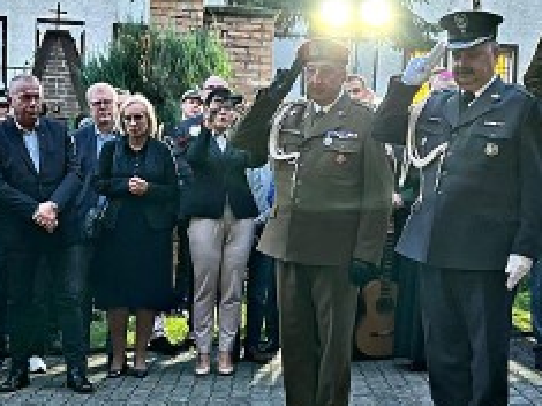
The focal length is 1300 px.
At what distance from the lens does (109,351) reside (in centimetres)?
998

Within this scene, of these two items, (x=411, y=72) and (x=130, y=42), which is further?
(x=130, y=42)

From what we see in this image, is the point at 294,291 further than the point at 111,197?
No

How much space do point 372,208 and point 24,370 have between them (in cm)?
352

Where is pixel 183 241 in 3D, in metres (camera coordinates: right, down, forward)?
(-0.73, 0.32, 10.80)

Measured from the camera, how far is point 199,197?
998 centimetres

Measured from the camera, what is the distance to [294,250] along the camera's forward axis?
675 centimetres

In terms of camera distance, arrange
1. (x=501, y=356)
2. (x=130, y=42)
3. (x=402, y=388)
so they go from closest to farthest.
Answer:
(x=501, y=356), (x=402, y=388), (x=130, y=42)

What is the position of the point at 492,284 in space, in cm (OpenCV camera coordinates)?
(104, 39, 611)

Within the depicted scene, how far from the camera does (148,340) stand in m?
10.3

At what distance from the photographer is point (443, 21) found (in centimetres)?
622

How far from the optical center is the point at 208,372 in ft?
32.5

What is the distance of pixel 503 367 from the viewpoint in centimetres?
604

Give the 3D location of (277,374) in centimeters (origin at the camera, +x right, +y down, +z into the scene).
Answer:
(5, 133, 995)

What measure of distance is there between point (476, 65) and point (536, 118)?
0.38 m

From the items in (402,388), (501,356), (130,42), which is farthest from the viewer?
(130,42)

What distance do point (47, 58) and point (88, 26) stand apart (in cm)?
1281

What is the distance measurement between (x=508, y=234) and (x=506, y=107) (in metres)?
0.60

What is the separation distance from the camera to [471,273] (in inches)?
241

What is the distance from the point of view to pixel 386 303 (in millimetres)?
10837

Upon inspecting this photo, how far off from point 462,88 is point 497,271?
92cm

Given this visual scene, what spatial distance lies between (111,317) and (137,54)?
20.6ft

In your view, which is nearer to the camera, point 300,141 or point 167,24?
point 300,141
